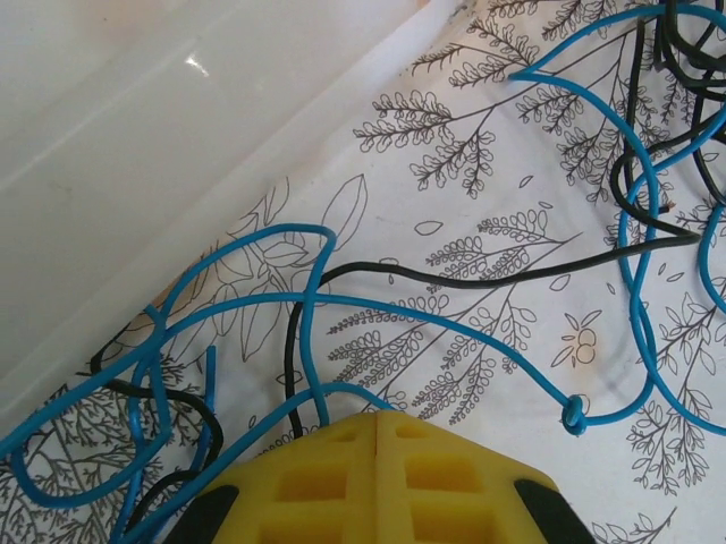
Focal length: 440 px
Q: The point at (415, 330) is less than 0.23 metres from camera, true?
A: yes
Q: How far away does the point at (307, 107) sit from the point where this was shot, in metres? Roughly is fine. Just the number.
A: 0.07
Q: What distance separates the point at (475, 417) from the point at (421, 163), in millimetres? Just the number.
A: 62
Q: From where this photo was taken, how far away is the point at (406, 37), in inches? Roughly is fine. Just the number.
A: 3
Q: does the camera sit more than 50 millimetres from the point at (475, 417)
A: yes
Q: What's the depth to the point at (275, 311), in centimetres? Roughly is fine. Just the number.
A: 10
